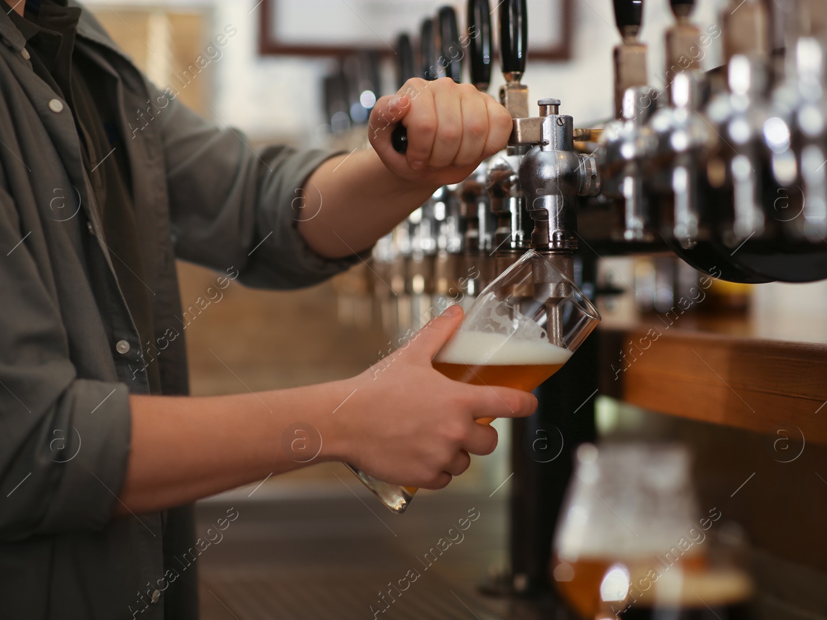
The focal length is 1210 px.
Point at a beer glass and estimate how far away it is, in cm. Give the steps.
Pixel: (511, 338)
Edge pixels: (374, 492), (571, 262)
Size in the image = √((571 - 374)² + (492 - 262)²) = 303 px
Physical size ≈ 18.5 cm
Distance = focal length · physical size / size in the image = 1210 · 18.5 / 303 = 73.9 cm
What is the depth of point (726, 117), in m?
0.80
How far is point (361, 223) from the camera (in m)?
0.92
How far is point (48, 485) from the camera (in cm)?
69.1
